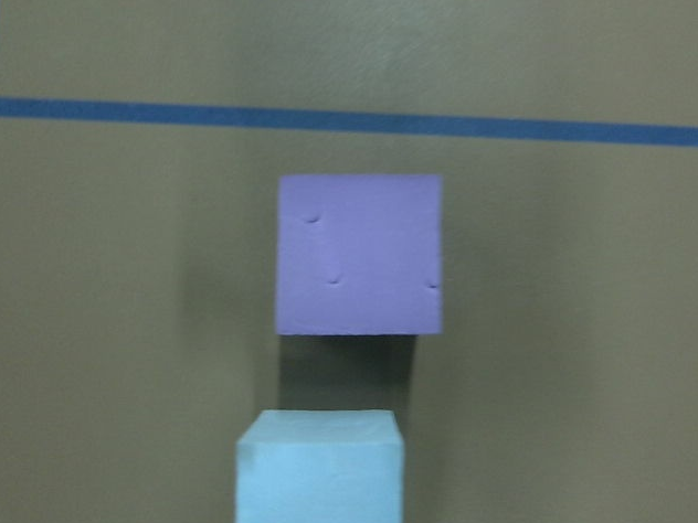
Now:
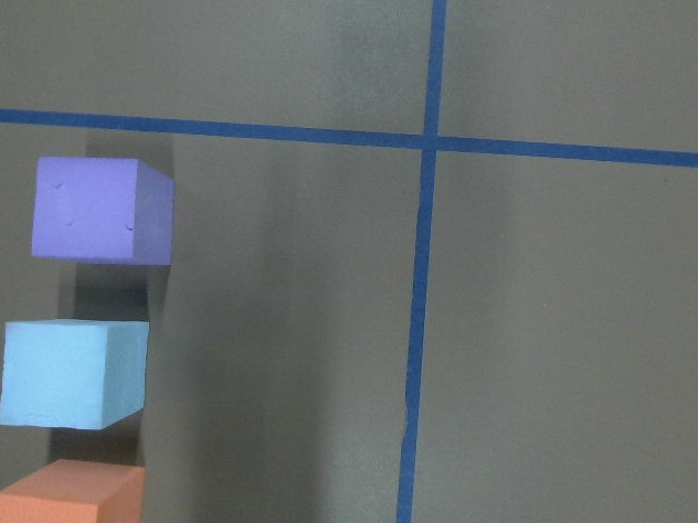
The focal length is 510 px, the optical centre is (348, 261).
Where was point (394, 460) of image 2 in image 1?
out of view
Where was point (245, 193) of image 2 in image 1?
hidden
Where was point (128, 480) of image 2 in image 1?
out of view
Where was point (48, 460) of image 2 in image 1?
out of view
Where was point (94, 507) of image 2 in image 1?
out of view
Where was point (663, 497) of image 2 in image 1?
out of view
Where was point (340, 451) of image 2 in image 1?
out of view
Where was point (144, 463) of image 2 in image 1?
out of view
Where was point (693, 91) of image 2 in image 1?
out of view
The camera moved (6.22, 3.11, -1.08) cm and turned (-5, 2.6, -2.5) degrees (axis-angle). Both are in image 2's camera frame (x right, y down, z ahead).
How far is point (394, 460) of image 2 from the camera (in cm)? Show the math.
Same point in image 1: out of view, so can't triangulate
Depth by eye ≈ 34.6 cm
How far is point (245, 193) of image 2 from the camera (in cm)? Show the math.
Same point in image 1: hidden, so can't triangulate
Depth by eye ≈ 35.8 cm
